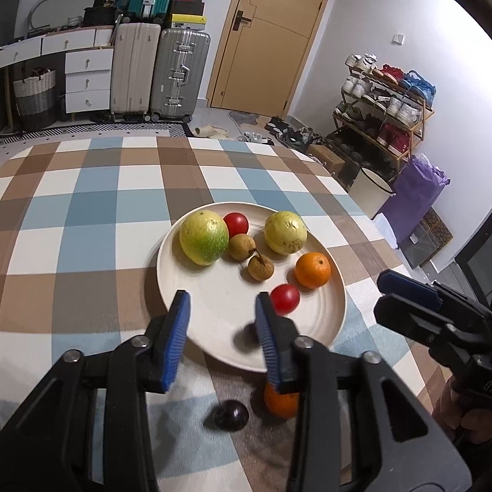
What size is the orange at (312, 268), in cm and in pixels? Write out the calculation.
Real span ≈ 3.9 cm
Opposite edges: (307, 287), (318, 252)
Span in pixels = sqrt((318 - 307)^2 + (287 - 252)^2) = 37 px
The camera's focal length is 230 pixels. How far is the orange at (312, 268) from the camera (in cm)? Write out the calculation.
Depth = focal length * real span / span in pixels = 230 * 3.9 / 37 = 24.2 cm
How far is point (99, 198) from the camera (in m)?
0.268
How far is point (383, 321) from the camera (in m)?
0.103
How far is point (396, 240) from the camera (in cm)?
115.0
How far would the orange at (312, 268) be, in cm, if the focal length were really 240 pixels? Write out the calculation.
Depth = focal length * real span / span in pixels = 240 * 3.9 / 37 = 25.3 cm
